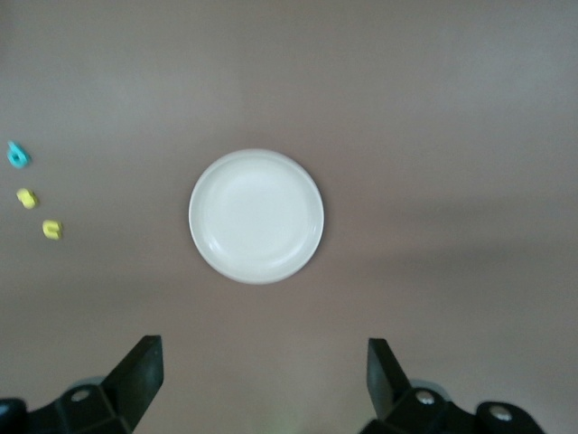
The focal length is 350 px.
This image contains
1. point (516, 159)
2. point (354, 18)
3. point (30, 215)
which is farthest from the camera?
point (30, 215)

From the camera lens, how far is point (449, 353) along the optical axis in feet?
1.904

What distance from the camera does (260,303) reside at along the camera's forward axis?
0.571 m

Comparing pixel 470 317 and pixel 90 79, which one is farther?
pixel 470 317

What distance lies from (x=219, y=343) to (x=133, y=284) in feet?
0.570

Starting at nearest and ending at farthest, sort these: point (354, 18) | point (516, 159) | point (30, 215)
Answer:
point (354, 18), point (516, 159), point (30, 215)

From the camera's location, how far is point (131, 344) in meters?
0.598

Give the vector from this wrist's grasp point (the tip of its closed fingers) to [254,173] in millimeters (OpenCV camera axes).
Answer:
(-44, -127, 354)

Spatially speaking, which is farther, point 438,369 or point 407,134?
point 438,369

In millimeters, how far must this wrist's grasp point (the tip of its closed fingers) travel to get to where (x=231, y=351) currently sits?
469

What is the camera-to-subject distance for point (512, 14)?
0.464m

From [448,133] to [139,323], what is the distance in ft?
1.886

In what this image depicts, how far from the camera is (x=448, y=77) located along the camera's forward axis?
48.4cm

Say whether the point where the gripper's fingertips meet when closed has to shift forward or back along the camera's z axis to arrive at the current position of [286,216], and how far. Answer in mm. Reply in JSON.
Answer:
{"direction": "forward", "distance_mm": 368}

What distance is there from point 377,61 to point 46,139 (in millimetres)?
499

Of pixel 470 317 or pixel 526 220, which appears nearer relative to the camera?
pixel 526 220

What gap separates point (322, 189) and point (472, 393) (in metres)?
0.440

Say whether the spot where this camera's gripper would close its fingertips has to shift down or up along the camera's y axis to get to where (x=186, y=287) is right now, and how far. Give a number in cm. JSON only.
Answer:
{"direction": "down", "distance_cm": 5.2}

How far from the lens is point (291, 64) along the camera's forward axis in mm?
486

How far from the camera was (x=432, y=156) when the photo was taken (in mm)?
509

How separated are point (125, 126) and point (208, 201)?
6.45 inches

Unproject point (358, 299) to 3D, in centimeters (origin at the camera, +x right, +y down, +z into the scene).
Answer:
(10.9, 13.1, 56.4)

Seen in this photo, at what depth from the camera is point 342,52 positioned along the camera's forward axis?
1.577 ft

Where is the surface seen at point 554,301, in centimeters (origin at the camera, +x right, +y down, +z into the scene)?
(42.1, 13.3, 55.5)

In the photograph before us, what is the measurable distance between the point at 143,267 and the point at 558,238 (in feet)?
2.142

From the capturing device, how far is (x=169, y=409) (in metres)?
0.625

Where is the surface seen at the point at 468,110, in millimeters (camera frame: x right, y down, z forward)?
(252, -153, 493)
